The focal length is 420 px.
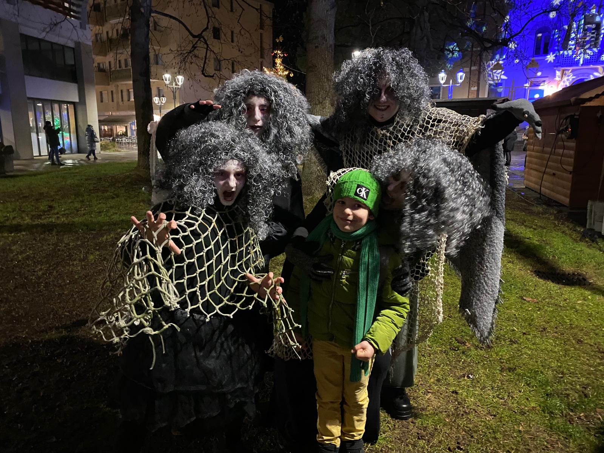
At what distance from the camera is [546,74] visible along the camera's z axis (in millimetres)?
30000

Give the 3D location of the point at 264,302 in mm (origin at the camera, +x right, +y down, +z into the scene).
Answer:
(-158, 316, 1735)

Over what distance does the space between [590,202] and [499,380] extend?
4211 mm

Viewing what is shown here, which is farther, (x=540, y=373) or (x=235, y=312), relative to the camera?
(x=540, y=373)

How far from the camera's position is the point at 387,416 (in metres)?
2.63

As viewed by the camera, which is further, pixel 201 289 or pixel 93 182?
pixel 93 182

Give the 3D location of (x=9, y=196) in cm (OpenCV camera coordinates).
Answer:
(-596, -62, 848)

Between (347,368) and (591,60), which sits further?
(591,60)

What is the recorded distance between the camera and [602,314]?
407cm

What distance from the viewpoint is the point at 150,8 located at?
9.62 metres

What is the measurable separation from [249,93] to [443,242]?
1.13 meters

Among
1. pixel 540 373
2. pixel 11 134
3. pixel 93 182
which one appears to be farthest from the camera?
pixel 11 134

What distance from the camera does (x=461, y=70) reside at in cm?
2819

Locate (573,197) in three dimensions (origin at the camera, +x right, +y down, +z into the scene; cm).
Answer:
(498, -54, 761)

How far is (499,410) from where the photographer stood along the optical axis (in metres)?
2.69

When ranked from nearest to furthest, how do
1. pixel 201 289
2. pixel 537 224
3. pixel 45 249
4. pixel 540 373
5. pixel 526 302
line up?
1. pixel 201 289
2. pixel 540 373
3. pixel 526 302
4. pixel 45 249
5. pixel 537 224

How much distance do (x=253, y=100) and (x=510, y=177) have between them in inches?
472

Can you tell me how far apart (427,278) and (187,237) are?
1166mm

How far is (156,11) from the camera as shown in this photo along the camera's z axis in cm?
1049

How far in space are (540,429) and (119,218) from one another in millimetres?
6589

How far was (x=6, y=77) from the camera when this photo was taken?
15.2 metres

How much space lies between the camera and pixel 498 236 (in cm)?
225

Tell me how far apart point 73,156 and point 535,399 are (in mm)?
19843
